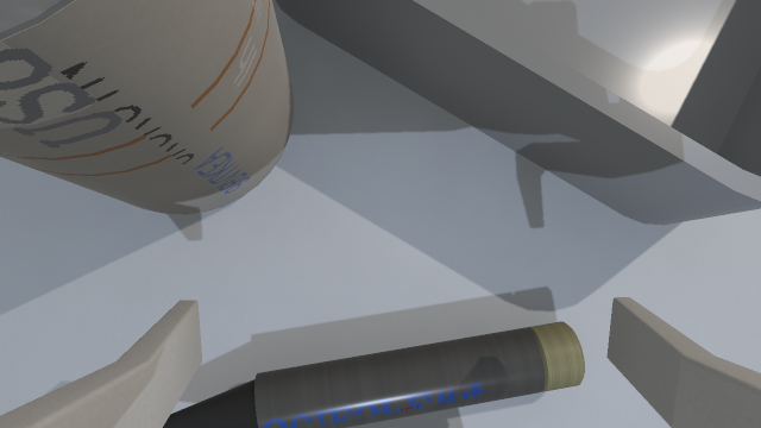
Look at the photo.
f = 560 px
which direction should the robot hand go, and how much, to face the marker at pixel (397, 382) straight on Left 0.1 cm, down 2.3 cm.
Is the can at pixel (146, 96) left or right of the gripper, and by how much? Left 4.0 cm.
In this picture, how far from the camera is the can at pixel (146, 96)? 7.9 cm.
Give me the fingertip distance to the spot at pixel (649, 230). 9.7 cm.
How should I move — left/right, up/down — so the gripper aims at the spot at pixel (541, 255)? Right 4.6 cm, up 0.3 cm.
How far should I advance the hand so its fingertips are level with the marker at pixel (397, 382)? 1.7 cm.
Estimate the left/right move needed to align the gripper with the spot at pixel (340, 220). Left 1.7 cm.
